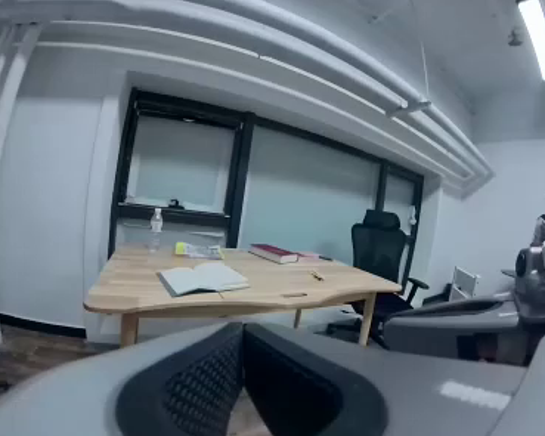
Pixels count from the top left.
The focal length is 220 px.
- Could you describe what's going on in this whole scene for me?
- This looks like a plain office-style room with white walls, dark-framed windows and large white pipes running overhead. A desk stands by the windows with an open book, a thick red book and a clear bottle on it, and a black office chair is beside it. Dark gripper jaws show at the bottom of the view.
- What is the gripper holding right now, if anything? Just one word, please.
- Nothing.
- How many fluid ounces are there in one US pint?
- There are 16 US fluid ounces in one US pint.
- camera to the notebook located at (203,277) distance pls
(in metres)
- approximately 0.801 m
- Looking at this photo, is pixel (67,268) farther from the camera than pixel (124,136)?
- no
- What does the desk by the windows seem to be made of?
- It seems to be made of light-coloured wood.
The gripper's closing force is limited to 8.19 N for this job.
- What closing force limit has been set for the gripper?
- The closing force limit is 8.19 N.
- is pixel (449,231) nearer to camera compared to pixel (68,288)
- no
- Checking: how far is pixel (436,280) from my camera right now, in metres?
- approximately 3.168 m
